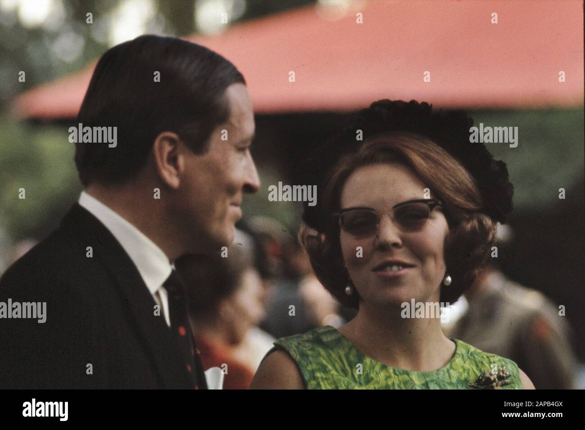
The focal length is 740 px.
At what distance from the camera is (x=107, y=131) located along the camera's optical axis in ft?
7.36

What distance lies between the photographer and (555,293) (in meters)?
3.09

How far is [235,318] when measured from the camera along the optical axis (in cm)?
271

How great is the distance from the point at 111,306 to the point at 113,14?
1.38 meters

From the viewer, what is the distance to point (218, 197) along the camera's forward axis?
2.27 metres

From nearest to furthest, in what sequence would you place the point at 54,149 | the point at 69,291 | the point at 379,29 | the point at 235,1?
1. the point at 69,291
2. the point at 379,29
3. the point at 235,1
4. the point at 54,149

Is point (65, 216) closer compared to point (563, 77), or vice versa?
point (65, 216)

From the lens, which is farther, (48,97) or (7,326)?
(48,97)

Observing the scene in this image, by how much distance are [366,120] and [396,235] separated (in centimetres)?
42

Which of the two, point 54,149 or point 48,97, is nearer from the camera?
point 48,97

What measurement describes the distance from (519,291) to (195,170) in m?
1.75

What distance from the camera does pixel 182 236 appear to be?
7.50 ft

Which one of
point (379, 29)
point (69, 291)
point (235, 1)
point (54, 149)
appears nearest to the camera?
point (69, 291)

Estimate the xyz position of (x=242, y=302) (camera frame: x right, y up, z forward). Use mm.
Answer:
(-185, -323, 2734)

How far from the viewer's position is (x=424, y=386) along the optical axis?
2326 mm

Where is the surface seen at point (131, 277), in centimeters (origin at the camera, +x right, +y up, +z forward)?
(-47, -18, 214)

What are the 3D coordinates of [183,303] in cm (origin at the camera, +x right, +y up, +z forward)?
(-35, -28, 235)

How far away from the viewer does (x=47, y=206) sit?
2947mm

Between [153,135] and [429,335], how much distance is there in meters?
1.08

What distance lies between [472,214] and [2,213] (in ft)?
6.21

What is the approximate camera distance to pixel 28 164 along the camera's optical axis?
3.99 meters

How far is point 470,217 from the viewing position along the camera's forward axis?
7.81ft

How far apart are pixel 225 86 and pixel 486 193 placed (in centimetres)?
91
